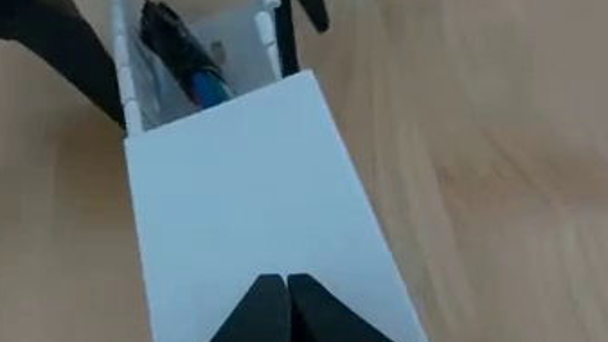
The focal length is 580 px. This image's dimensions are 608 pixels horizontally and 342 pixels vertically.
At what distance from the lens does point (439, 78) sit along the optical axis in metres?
0.192

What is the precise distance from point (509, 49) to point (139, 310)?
138 millimetres

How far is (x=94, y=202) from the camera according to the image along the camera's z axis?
0.630 ft

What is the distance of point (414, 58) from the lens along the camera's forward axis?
19.8 centimetres

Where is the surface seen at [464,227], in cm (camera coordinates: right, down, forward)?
(4.2, 1.5, 16.4)

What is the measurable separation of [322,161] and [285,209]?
0.015 metres

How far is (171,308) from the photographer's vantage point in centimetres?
11.5

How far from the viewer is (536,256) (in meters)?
0.157

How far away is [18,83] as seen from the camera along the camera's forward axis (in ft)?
0.756

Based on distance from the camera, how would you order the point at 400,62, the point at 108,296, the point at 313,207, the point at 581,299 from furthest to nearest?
the point at 400,62 > the point at 108,296 > the point at 581,299 > the point at 313,207

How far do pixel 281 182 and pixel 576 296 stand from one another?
78mm

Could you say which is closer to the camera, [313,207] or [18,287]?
[313,207]

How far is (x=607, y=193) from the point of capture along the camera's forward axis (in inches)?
6.41

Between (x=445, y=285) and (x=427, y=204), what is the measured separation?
0.024m

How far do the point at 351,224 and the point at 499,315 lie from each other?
0.177 feet

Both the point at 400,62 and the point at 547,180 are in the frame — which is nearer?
the point at 547,180

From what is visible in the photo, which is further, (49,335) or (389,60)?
(389,60)

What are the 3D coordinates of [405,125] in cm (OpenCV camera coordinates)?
(3.0, -1.4, 18.6)

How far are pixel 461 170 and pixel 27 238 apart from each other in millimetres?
141

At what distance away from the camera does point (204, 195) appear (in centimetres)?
13.1

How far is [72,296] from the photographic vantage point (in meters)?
0.175

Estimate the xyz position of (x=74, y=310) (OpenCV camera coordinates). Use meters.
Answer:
(-0.071, 0.043, 0.172)

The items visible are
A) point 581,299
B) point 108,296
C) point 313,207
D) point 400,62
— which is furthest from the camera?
point 400,62
